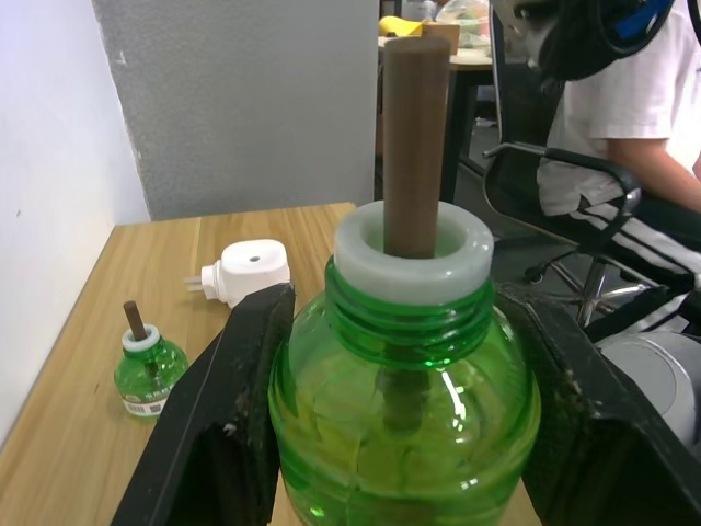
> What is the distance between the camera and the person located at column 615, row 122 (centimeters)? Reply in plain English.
The distance between the camera and the person located at column 615, row 122 comes out to 82.3 cm.
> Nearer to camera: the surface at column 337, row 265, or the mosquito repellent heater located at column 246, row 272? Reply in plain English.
Looking at the surface at column 337, row 265 and the mosquito repellent heater located at column 246, row 272, what sits nearer the lens is the surface at column 337, row 265.
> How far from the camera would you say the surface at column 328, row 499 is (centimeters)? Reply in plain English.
From the lens, the surface at column 328, row 499 is about 6.5 cm away.
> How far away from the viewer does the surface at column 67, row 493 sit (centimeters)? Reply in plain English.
The depth of the surface at column 67, row 493 is 22.1 cm.
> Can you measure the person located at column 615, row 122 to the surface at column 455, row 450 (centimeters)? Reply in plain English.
The 3D distance between the person located at column 615, row 122 and the surface at column 455, row 450 comes to 95.9 cm.
